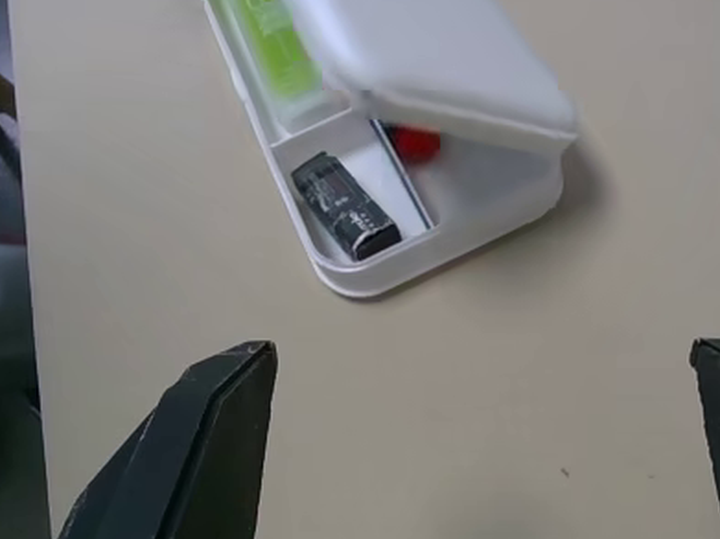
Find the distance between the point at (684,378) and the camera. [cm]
around 18.9 centimeters
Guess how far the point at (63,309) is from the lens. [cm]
around 26.0 centimeters
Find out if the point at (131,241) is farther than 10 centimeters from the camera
yes
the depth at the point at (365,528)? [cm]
around 19.1 centimeters
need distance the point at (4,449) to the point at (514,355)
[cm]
around 115.3 centimeters
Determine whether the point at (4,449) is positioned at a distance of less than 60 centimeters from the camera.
no
